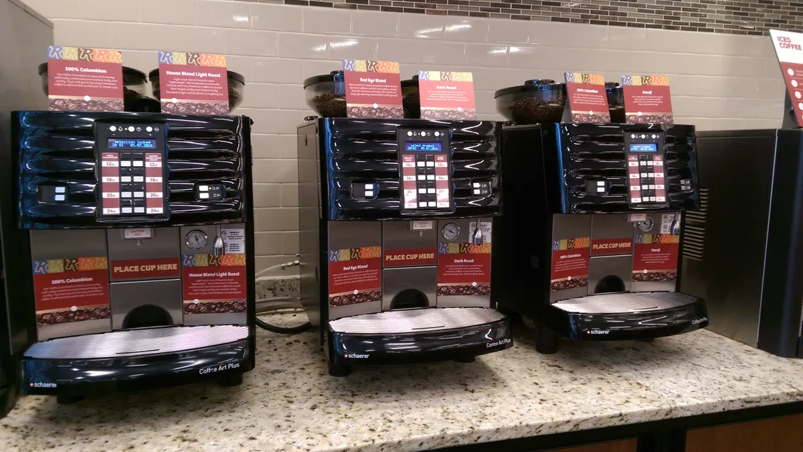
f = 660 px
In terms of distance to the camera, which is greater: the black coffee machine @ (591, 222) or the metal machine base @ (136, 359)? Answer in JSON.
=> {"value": "black coffee machine"}
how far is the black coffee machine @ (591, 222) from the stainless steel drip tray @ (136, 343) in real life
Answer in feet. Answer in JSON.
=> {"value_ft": 3.2}
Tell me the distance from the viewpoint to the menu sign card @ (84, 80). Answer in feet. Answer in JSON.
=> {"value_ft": 3.8}
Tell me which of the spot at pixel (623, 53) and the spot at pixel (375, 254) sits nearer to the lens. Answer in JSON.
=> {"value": "spot at pixel (375, 254)"}
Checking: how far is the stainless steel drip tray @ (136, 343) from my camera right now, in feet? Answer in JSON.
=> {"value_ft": 3.9}
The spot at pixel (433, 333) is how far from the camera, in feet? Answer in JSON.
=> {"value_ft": 4.1}
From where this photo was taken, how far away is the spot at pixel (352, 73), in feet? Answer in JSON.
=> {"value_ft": 4.3}
